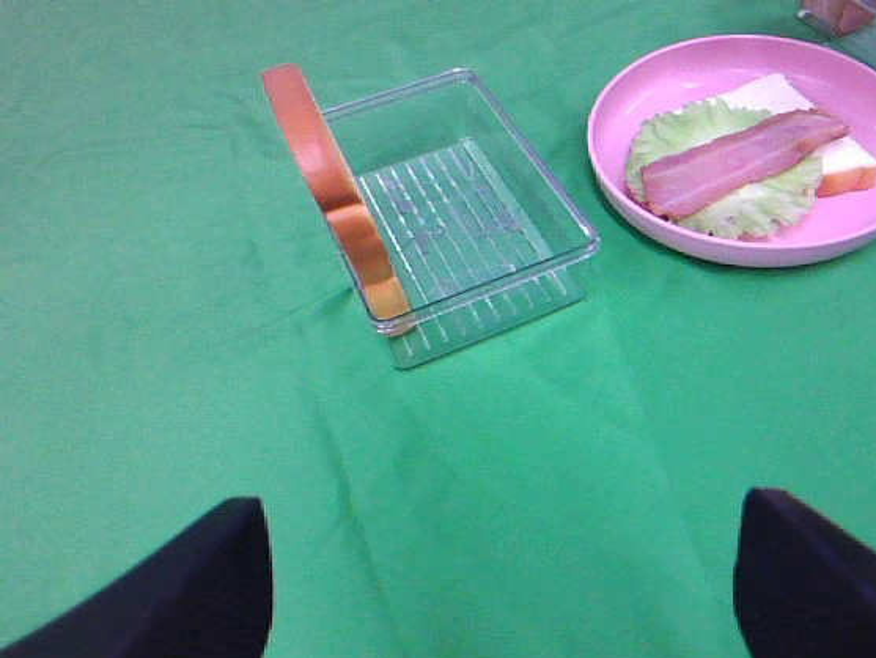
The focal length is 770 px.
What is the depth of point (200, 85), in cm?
62.0
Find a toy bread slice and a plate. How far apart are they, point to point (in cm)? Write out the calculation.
Toy bread slice: at (320, 158), depth ≈ 36.3 cm
Plate: at (680, 74), depth ≈ 56.0 cm
Offset in the image plane ≈ 23.8 cm
Depth offset = 56.0 − 36.3 = 19.7 cm
Straight-line distance = √(offset in the image plane² + depth offset²) = √(23.8² + 19.7²) = 30.9 cm
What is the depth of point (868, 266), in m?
0.461
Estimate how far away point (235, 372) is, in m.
0.445
